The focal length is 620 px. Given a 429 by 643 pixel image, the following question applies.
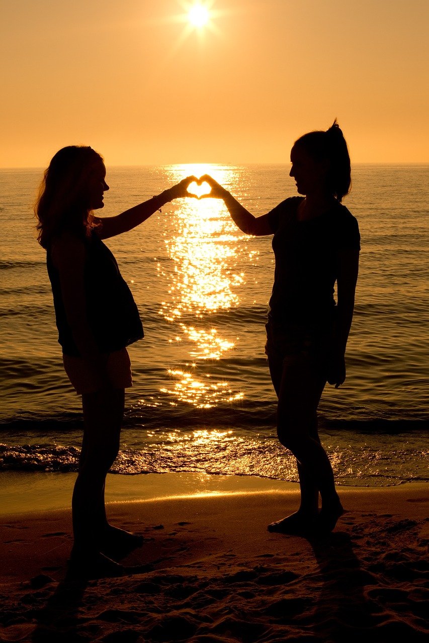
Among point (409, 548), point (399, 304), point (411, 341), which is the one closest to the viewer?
point (409, 548)

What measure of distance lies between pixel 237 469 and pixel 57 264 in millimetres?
3412

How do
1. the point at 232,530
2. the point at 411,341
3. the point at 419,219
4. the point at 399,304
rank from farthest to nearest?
the point at 419,219 > the point at 399,304 > the point at 411,341 > the point at 232,530

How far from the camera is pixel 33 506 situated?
5012 mm

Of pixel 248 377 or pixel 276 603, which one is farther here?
pixel 248 377

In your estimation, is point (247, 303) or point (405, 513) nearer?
point (405, 513)

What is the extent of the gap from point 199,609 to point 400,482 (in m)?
3.25

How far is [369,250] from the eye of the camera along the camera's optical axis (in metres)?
27.3

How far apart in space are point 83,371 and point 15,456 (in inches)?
136

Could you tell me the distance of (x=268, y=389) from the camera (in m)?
8.88

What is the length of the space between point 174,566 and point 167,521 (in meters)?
0.87

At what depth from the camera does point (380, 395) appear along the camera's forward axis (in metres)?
8.59

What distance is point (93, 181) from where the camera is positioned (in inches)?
130

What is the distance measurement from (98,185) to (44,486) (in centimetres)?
330

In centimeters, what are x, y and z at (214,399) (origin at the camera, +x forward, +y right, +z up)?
(846, 0, -106)

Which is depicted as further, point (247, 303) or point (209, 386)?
point (247, 303)

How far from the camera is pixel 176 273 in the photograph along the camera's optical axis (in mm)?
22500

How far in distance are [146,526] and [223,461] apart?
2.01m

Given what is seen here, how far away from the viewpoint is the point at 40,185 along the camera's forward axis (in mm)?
3402

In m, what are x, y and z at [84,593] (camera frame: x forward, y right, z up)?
(3.13, -0.65, -1.37)

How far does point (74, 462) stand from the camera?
6.18 metres

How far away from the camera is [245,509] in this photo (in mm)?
4660

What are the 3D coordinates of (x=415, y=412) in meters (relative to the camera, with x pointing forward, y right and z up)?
(7.74, 2.50, -1.13)
